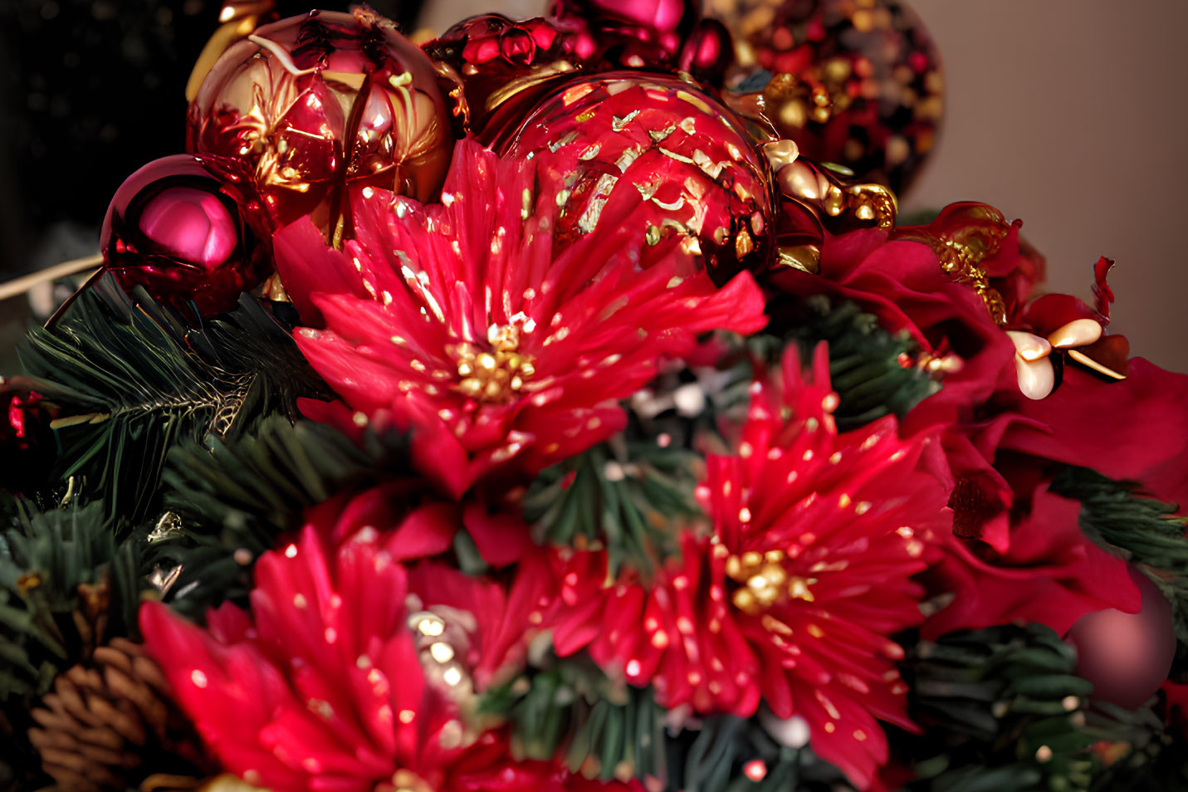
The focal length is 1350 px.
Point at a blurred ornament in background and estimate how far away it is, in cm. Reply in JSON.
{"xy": [324, 114], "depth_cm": 44.5}
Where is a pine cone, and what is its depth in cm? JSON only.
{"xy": [107, 722], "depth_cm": 35.0}
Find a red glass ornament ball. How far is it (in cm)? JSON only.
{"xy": [653, 165], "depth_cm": 42.1}
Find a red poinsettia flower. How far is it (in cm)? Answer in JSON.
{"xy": [498, 319], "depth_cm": 38.5}
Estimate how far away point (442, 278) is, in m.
0.386
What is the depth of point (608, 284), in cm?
37.9
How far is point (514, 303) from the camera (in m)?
0.386
